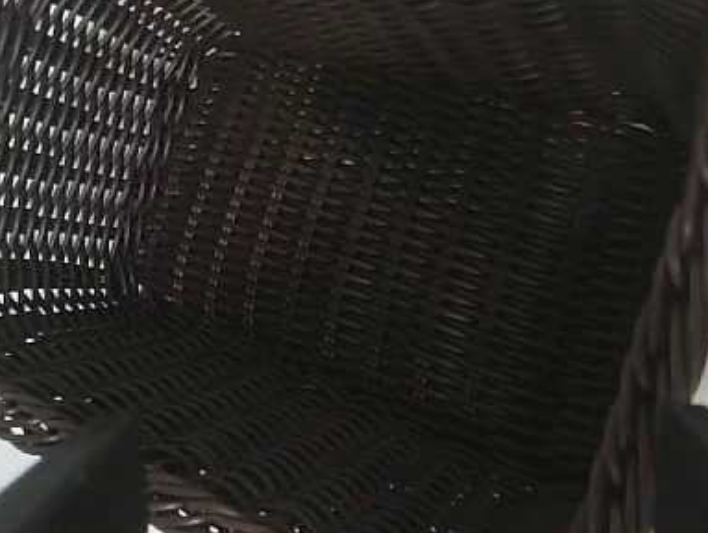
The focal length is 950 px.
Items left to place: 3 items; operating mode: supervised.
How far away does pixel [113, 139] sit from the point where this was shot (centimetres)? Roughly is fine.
Roughly 41 cm.

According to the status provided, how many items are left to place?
3 items

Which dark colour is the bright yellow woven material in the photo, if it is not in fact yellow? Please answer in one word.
Brown

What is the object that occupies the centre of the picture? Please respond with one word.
Basket

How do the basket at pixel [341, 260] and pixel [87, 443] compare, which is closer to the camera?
Pixel [87, 443].

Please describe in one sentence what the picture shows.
The picture shows a close view into an empty, dark brown woven basket, with light passing through the gaps in its left side and blurred dark gripper parts at the lower corners.

